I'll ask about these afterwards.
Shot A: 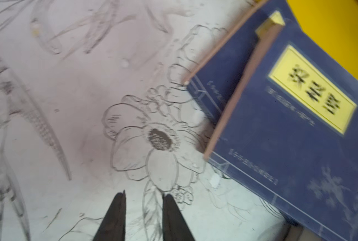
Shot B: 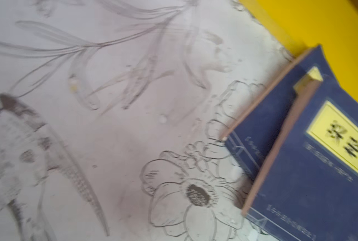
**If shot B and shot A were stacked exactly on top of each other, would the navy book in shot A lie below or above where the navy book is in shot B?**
Above

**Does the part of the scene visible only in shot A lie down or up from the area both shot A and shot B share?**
Down

